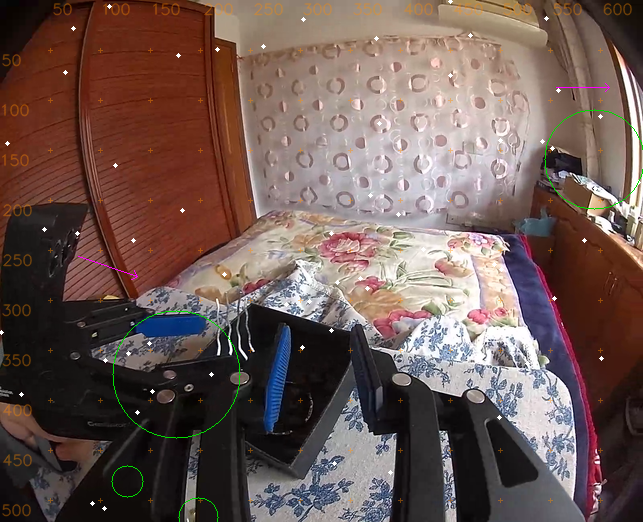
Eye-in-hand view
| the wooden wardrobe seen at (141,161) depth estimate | 0.72 meters |
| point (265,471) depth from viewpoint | 0.15 meters |
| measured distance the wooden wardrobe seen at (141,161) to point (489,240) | 1.61 meters |
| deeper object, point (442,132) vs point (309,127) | point (309,127) |
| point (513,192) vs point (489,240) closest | point (489,240) |
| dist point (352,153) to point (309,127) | 0.42 meters |
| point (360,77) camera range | 1.43 meters |
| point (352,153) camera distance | 1.78 meters |
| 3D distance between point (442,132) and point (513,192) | 0.72 meters |
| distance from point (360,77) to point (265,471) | 2.09 meters |
